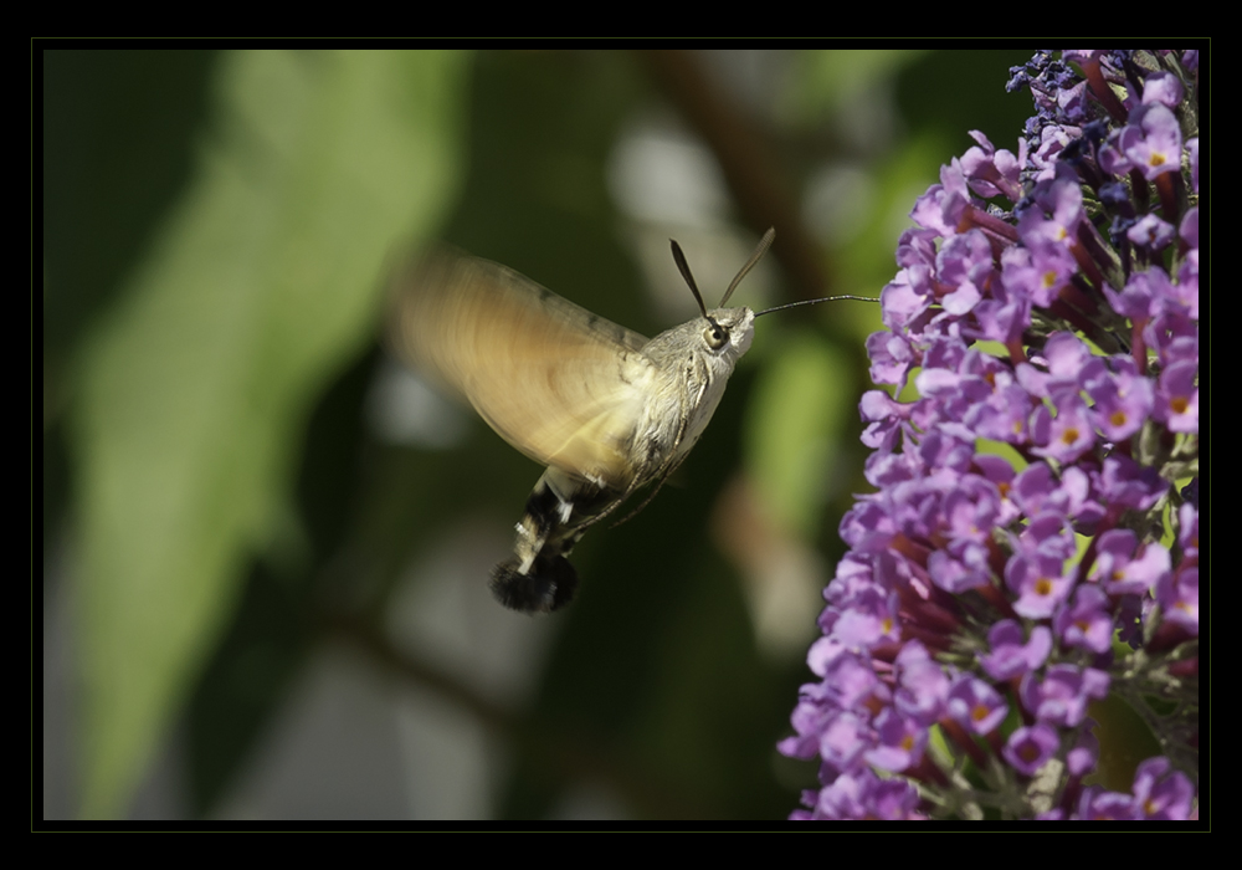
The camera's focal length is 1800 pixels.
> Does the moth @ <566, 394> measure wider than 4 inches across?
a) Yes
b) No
b
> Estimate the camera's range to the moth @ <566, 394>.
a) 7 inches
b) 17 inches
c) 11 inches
a
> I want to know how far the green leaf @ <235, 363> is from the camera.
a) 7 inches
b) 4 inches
a
